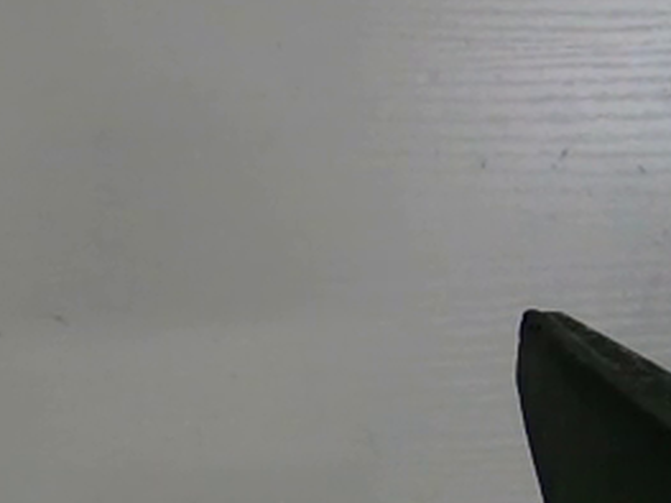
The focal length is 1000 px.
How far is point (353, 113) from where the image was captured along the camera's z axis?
0.280 m

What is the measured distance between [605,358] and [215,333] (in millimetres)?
167

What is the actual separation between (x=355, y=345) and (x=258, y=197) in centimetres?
4.9

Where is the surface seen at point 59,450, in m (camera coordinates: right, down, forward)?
(-0.077, 0.055, 0.273)

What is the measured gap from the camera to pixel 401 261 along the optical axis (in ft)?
0.908

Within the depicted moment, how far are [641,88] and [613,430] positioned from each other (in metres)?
0.186

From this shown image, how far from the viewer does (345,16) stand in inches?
11.13

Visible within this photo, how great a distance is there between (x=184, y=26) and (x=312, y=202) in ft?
0.207

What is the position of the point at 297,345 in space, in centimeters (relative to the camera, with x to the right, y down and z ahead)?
(-1.1, 2.6, 27.5)

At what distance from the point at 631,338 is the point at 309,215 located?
0.302ft

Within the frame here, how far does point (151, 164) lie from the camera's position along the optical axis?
280 millimetres

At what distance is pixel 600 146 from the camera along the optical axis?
279 millimetres

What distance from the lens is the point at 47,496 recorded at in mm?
272

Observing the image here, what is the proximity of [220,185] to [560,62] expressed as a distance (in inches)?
3.94

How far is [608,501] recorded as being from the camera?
11.6cm

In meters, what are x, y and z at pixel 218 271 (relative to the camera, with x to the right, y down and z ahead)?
(-0.033, 0.006, 0.277)

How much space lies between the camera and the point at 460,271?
0.906ft

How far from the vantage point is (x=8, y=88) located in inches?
11.11
